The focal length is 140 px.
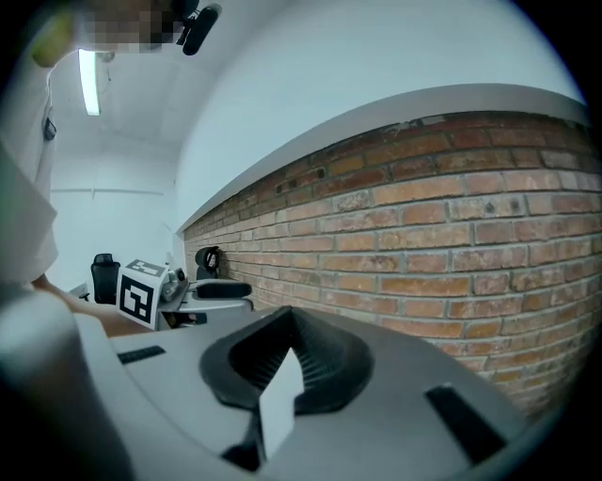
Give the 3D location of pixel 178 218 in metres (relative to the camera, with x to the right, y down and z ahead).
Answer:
(-1.509, -0.256, 1.443)

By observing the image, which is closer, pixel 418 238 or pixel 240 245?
pixel 418 238

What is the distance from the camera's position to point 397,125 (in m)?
0.272

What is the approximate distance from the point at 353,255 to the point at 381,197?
0.170m

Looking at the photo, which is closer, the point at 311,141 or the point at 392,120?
the point at 392,120

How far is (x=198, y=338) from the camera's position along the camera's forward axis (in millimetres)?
50

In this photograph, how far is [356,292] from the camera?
37.5 cm

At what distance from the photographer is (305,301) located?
0.484 meters

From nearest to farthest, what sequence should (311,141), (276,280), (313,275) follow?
(311,141)
(313,275)
(276,280)

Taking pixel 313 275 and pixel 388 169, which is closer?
pixel 388 169

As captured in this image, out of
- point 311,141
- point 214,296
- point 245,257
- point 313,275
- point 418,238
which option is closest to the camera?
point 214,296

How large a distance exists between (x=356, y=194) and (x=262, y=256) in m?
0.451

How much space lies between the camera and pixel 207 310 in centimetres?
14.3

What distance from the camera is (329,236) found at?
42.2 centimetres

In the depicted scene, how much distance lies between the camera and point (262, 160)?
40.6 cm

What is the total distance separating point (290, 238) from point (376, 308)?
0.359 m

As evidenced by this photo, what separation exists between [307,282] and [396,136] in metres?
0.512

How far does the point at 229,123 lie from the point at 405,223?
0.824 metres

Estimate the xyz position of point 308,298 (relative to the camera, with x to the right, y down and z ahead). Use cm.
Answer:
(2.8, 20.8, 47.7)

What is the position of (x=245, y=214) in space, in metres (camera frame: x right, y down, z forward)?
(-0.275, -0.124, 0.694)

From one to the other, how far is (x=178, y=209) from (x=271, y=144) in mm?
1796

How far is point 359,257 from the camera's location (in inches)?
14.49

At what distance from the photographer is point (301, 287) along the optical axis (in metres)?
0.493
